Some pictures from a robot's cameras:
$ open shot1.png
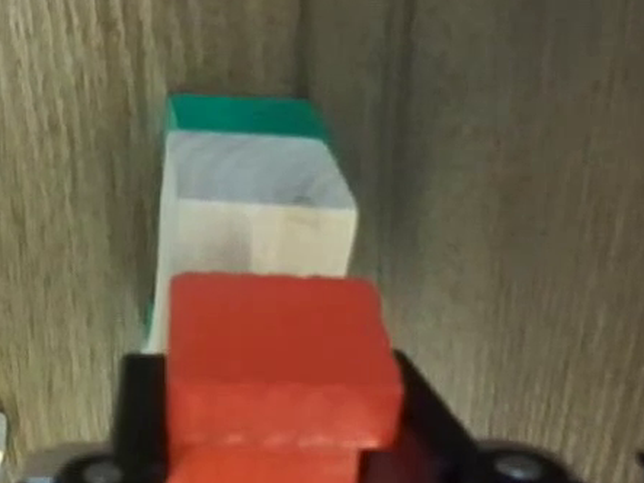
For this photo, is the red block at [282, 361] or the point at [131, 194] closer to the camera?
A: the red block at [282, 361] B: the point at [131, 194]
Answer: A
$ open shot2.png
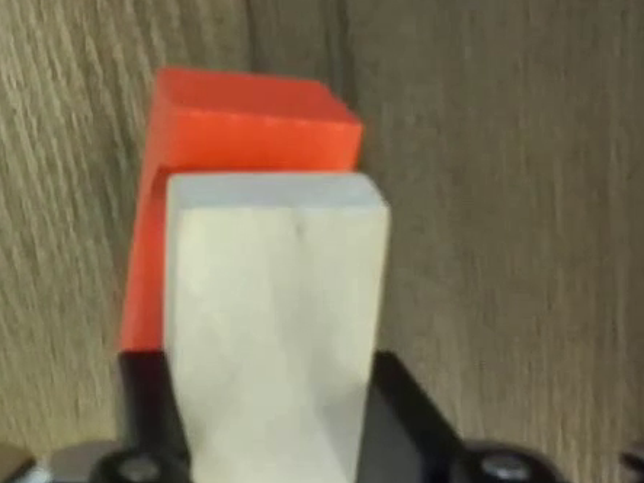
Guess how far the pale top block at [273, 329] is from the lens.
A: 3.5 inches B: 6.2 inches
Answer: B
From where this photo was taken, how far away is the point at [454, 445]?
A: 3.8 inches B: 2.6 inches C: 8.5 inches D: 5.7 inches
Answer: D
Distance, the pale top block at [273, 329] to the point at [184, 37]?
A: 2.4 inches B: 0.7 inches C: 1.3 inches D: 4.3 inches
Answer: D
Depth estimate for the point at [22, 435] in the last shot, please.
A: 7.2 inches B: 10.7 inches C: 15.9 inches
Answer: B
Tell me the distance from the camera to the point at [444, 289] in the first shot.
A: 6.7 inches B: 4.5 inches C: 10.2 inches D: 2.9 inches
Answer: C
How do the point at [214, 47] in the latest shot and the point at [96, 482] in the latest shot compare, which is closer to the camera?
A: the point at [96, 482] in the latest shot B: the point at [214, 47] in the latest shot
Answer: A
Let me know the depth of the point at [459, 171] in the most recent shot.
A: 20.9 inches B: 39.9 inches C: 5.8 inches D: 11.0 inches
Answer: D
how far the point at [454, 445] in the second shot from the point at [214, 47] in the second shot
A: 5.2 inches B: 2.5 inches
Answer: A
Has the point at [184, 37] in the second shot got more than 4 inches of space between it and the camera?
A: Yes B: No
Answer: A
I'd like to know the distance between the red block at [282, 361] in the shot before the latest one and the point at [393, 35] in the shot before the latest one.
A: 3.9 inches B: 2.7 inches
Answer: A
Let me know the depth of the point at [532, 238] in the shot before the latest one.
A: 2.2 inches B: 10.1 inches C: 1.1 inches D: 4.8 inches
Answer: B
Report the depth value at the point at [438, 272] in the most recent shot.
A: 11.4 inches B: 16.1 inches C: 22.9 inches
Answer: A
